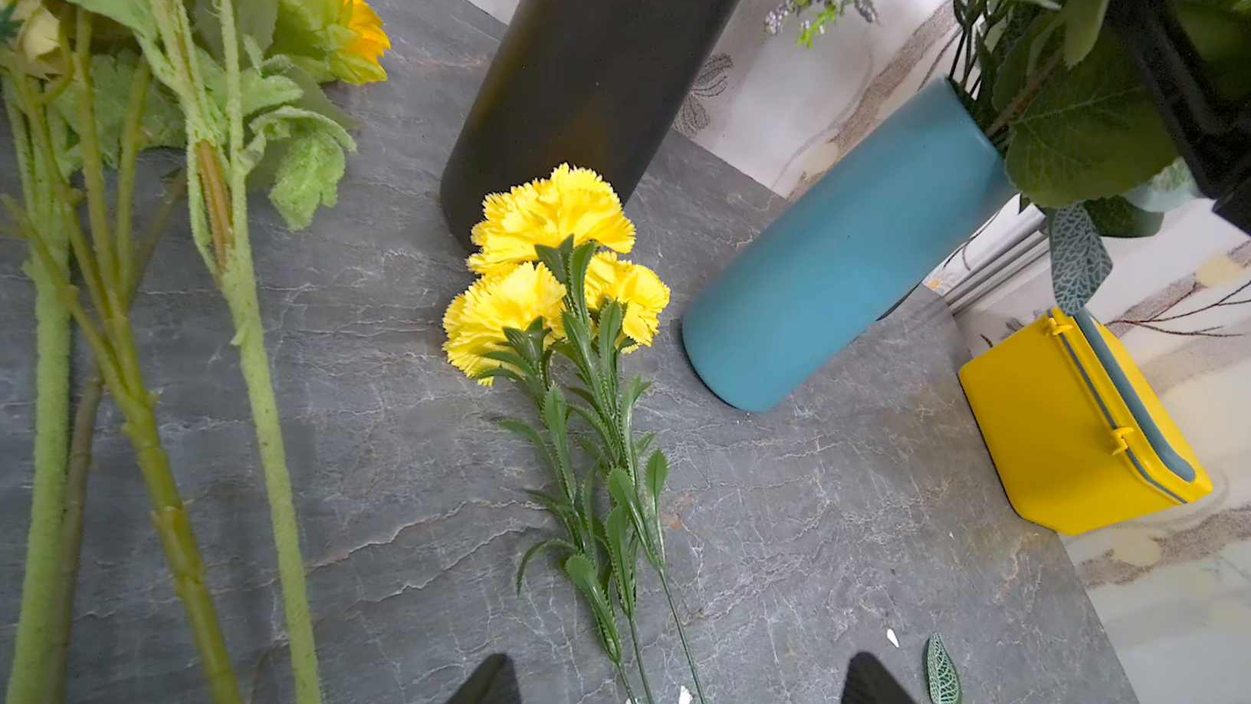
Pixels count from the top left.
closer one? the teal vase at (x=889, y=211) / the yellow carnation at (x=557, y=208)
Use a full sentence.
Measured from the camera, the closer of the teal vase at (x=889, y=211) and the yellow carnation at (x=557, y=208) is the yellow carnation.
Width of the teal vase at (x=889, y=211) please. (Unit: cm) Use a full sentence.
The real width of the teal vase at (x=889, y=211) is roughly 8.0 cm.
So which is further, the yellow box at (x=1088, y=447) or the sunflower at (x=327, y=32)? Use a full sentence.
Of the two, the yellow box at (x=1088, y=447) and the sunflower at (x=327, y=32), the farther is the yellow box.
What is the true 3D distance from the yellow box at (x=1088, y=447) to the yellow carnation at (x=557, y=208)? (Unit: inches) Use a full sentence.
Taking depth into account, the yellow box at (x=1088, y=447) and the yellow carnation at (x=557, y=208) are 23.6 in apart.
